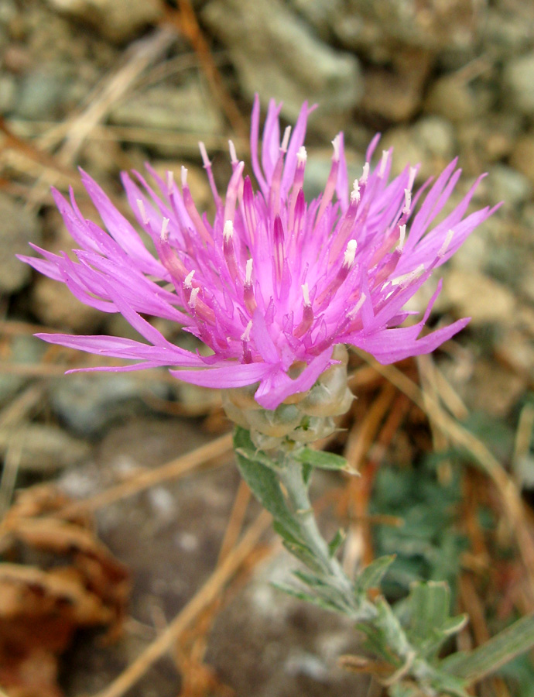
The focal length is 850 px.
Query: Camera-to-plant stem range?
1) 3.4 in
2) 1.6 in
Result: 1
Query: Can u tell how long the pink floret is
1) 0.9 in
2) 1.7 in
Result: 2
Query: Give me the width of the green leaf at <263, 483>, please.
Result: 0.1 in
